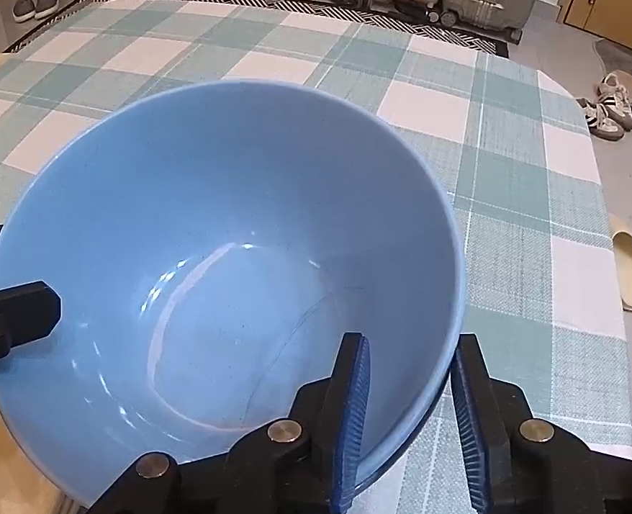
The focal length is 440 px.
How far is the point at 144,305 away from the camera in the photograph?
0.219 metres

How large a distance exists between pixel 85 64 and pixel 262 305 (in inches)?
15.46

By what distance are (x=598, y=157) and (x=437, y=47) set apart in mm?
934

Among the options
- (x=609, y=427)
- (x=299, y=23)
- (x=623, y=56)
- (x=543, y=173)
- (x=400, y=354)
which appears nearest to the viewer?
(x=400, y=354)

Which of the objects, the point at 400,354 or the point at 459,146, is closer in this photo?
the point at 400,354

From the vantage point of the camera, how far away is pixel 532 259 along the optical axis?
27.4 centimetres

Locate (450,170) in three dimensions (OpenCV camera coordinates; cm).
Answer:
(10.3, -6.6, 32.4)

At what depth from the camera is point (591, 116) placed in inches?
44.28

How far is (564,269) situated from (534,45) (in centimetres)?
169.3

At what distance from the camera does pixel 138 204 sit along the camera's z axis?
0.697 ft

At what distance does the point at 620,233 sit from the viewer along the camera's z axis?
82.7 centimetres

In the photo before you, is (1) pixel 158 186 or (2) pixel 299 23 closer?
(1) pixel 158 186

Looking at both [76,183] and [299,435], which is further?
[76,183]

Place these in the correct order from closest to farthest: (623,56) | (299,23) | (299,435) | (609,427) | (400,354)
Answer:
(299,435)
(400,354)
(609,427)
(299,23)
(623,56)

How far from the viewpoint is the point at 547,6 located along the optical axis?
1.733 metres

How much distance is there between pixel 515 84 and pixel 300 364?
1.263 ft

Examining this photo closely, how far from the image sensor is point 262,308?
219 millimetres

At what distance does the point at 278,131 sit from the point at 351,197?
4.8cm

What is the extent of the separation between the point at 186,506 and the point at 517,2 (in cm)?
181.7

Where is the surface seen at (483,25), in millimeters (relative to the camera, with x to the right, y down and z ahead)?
(627, -924, 1489)

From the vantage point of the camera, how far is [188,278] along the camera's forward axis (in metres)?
0.228

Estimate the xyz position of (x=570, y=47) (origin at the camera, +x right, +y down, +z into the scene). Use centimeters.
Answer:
(109.4, -94.6, 157.1)

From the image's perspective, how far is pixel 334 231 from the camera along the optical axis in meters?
0.210
